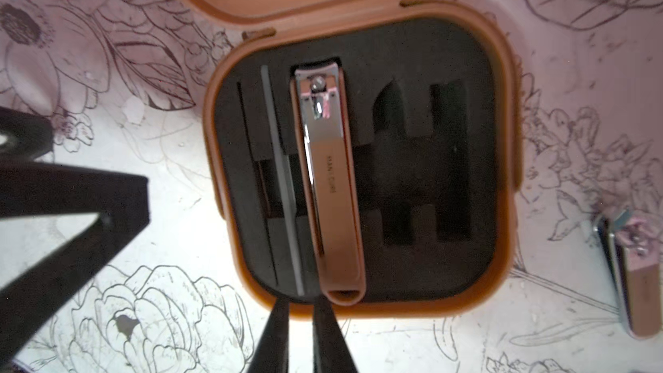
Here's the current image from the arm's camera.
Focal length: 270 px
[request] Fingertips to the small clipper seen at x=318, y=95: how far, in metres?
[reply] approx. 0.072 metres
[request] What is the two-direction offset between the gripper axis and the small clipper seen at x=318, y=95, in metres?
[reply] 0.005 metres right and 0.064 metres up
